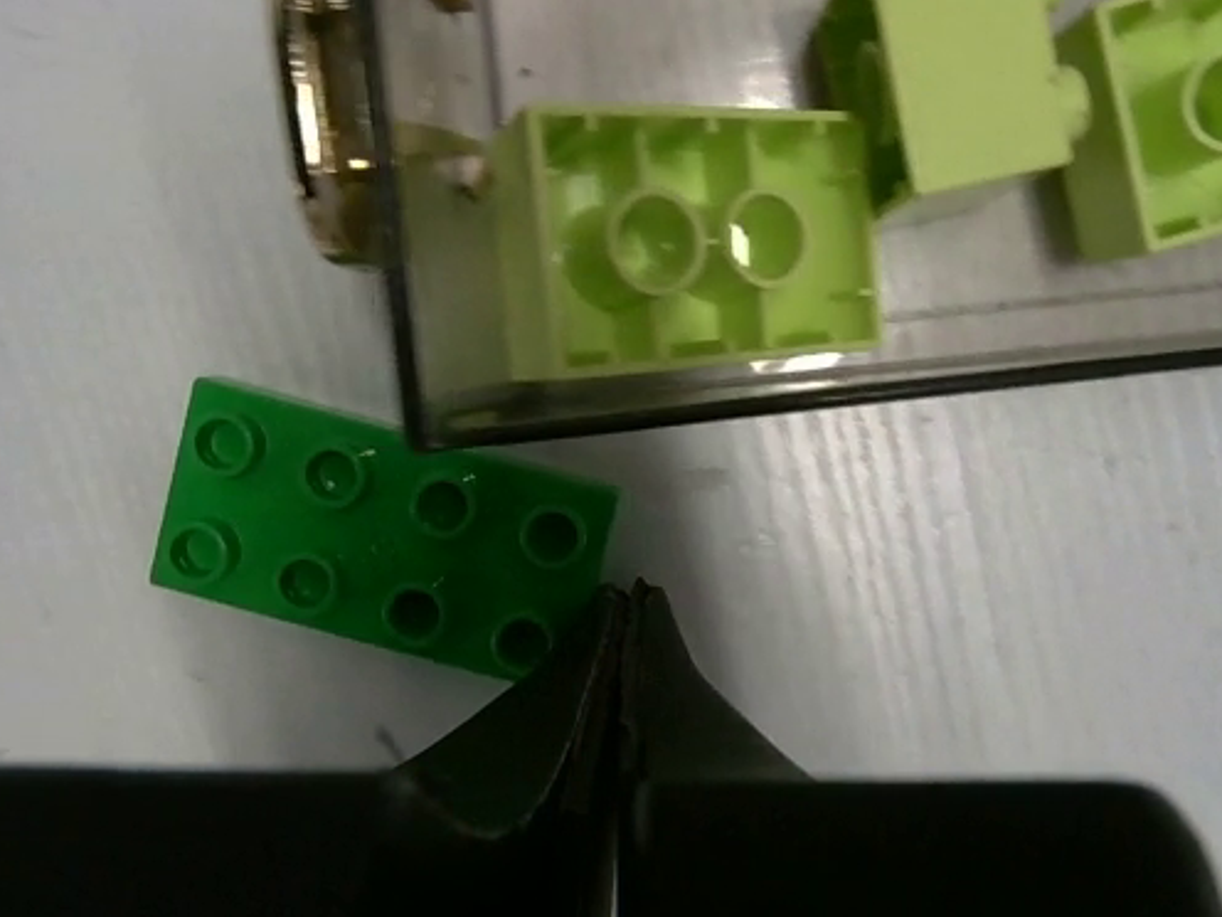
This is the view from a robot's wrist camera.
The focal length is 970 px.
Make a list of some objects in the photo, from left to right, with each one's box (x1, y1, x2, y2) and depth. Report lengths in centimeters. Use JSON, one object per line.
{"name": "dark green toy brick", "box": [150, 380, 618, 678], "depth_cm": 13.9}
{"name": "light green toy brick", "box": [493, 106, 880, 380], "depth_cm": 12.3}

